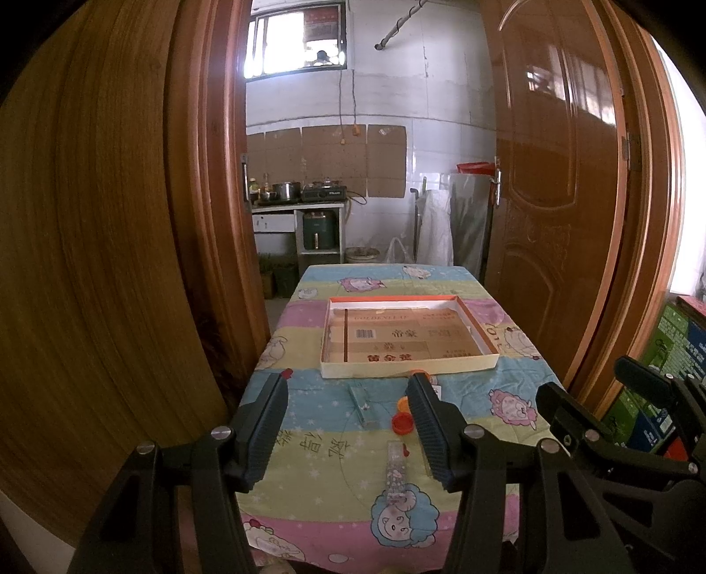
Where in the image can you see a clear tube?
[395, 470]

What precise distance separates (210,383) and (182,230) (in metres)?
0.211

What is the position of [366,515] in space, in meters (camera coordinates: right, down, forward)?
(0.017, 0.217, 0.223)

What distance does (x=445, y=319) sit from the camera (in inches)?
22.24

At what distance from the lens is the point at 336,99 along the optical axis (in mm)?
1827

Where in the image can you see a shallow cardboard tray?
(411, 367)

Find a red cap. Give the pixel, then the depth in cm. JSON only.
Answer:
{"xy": [403, 423], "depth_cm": 32.9}

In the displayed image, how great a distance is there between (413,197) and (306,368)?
215.0cm

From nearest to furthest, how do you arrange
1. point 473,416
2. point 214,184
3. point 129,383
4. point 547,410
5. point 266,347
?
point 547,410 → point 129,383 → point 214,184 → point 473,416 → point 266,347

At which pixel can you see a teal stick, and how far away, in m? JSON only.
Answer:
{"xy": [362, 404], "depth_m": 0.368}

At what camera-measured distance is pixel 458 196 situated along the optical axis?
6.094ft

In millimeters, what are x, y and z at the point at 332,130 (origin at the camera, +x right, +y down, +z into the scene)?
(-156, -1528, 1964)

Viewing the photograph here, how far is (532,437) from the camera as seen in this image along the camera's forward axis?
281 mm

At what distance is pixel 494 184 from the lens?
109.9 cm

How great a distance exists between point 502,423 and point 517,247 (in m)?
0.911

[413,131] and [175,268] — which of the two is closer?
[175,268]

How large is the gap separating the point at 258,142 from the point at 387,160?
1.169 meters

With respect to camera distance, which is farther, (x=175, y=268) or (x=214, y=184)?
(x=214, y=184)

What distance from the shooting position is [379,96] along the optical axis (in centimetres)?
179.8

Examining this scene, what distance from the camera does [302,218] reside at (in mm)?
1920

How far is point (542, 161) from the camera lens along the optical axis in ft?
2.216
